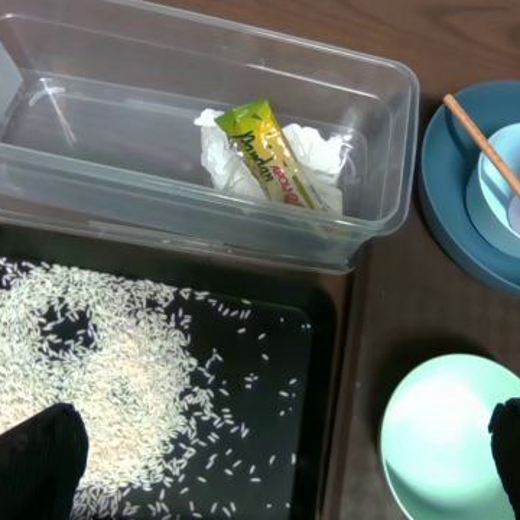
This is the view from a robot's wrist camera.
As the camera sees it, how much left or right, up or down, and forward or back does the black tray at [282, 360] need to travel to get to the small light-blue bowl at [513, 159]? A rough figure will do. right 0.19m, then up 0.16m, then forward 0.04m
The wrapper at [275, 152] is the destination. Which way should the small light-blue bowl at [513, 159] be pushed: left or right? left
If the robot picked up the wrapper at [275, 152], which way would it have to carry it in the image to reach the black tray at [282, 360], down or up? down
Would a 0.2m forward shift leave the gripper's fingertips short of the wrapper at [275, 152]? yes
